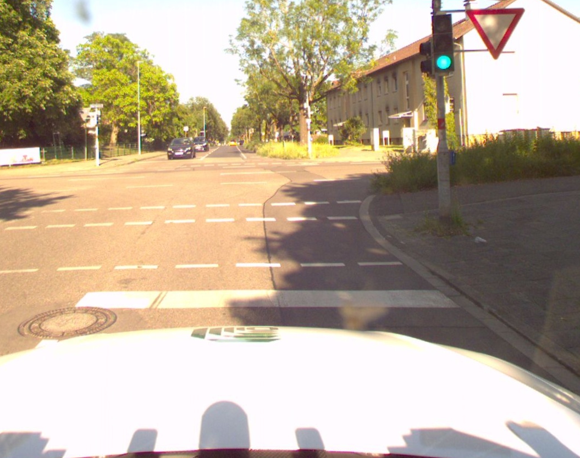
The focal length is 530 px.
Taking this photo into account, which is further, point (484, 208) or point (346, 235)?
point (484, 208)

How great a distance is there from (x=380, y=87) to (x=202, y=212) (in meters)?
44.3

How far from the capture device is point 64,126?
30.2 meters

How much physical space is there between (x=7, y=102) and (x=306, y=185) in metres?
19.5

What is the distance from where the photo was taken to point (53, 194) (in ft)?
47.4

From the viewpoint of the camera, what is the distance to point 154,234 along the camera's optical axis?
8.02m

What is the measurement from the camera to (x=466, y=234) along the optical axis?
301 inches

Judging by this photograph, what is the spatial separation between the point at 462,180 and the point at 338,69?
70.3ft

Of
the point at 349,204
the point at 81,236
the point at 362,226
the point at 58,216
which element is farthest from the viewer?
the point at 349,204

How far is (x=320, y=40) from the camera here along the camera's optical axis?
31507 mm

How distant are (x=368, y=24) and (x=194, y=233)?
98.2 ft

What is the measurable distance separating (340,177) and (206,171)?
6.51 m

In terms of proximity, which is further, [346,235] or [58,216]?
[58,216]

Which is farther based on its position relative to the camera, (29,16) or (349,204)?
(29,16)

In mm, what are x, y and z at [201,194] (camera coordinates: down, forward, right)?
(-837, 13211, -2246)

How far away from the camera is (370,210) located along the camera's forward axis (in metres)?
10.4

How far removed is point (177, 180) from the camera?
17690mm

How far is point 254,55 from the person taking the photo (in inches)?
1401

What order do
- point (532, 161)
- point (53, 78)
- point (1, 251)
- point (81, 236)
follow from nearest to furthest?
point (1, 251) → point (81, 236) → point (532, 161) → point (53, 78)

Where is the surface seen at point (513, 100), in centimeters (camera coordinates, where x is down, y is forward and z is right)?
(-838, 3592, 1444)

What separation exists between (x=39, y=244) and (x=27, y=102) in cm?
2149

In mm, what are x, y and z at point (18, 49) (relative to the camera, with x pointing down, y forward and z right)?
(-9512, 26519, -14907)

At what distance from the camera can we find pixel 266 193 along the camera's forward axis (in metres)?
13.5
